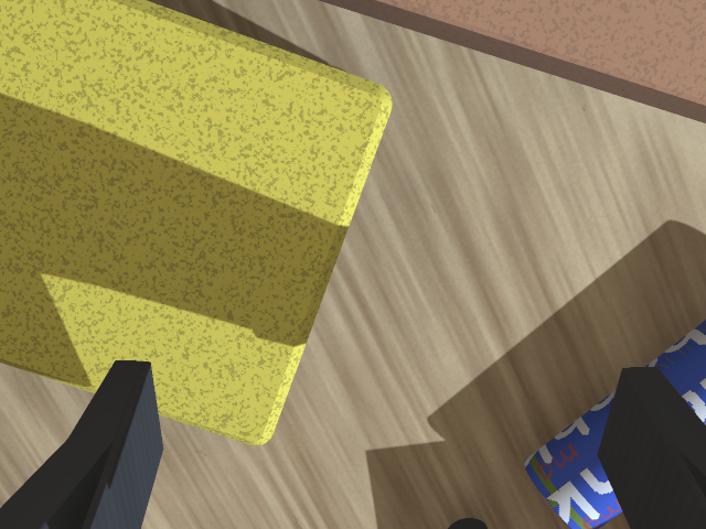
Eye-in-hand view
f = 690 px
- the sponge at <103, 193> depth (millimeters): 122
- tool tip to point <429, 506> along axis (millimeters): 32
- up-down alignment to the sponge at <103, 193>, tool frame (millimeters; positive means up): 30
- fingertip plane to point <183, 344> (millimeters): 15
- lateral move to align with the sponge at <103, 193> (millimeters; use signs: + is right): -50
